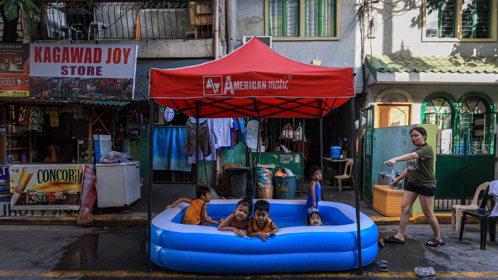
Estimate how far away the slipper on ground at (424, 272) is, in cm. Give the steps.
Endpoints: (414, 271), (435, 271)
Actual span ≈ 28.5 cm
Span in the image = 435 - 414 = 21 px
Focal length ≈ 300 px
Distance from the camera = focal length * actual span / span in the image = 300 * 28.5 / 21 = 407.1 cm
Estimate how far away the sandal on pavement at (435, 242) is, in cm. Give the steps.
Endpoints: (425, 243), (445, 243)
Actual span ≈ 34.4 cm
Span in the image = 445 - 425 = 20 px
Distance from the camera = focal length * actual span / span in the image = 300 * 34.4 / 20 = 516.0 cm
